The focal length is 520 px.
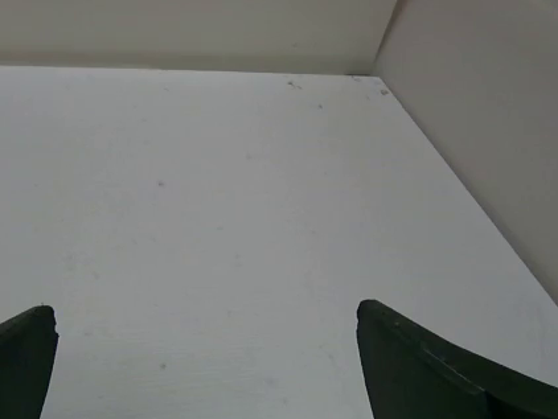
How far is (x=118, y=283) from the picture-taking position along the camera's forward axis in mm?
308

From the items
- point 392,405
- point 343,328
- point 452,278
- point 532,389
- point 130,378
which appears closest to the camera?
point 532,389

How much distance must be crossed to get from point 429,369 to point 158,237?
0.884 ft

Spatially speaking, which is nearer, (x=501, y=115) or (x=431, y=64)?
(x=501, y=115)

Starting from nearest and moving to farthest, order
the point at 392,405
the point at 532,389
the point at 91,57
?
the point at 532,389, the point at 392,405, the point at 91,57

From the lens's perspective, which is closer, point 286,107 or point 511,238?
point 511,238

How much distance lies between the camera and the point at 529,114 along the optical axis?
16.47 inches

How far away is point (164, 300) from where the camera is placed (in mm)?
307

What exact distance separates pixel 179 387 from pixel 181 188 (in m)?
0.162

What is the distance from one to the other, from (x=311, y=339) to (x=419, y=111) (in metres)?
0.308

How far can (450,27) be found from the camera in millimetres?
496

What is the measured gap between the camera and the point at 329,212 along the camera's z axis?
1.324 ft

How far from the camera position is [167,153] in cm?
41.3

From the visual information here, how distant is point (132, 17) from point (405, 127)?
0.908ft

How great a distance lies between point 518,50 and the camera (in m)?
0.427

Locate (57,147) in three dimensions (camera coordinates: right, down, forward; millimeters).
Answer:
(-170, -48, 389)

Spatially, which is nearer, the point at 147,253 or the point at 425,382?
the point at 425,382

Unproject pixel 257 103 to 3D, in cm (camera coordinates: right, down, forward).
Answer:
(-2.2, -9.9, 50.0)

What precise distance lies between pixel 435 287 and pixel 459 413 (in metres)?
0.294

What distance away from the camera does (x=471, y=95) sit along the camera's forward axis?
0.474 m

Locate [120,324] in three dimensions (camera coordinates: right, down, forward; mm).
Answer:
(-90, 66, 288)

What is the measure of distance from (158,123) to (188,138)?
0.102 ft

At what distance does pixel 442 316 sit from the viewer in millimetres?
350
